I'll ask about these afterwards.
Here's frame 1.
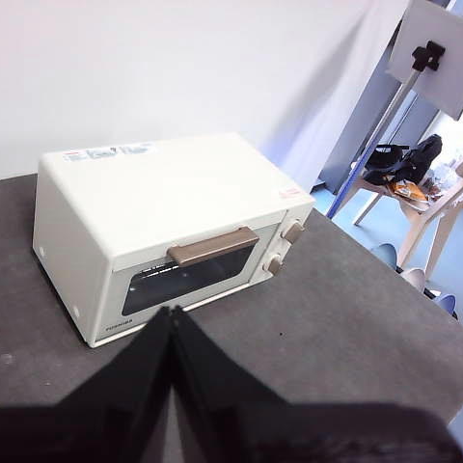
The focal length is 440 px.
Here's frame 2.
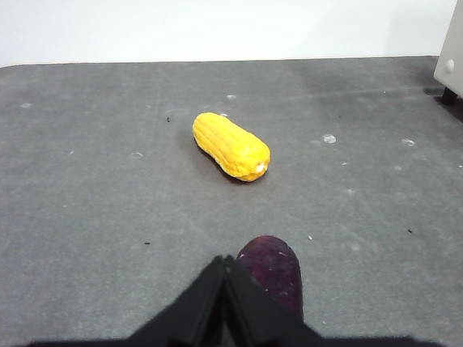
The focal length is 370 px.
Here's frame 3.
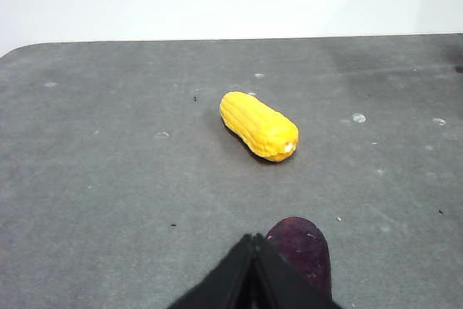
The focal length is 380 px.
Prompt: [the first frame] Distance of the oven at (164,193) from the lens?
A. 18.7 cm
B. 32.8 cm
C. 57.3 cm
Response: C

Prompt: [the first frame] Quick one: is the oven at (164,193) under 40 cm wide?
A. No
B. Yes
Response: B

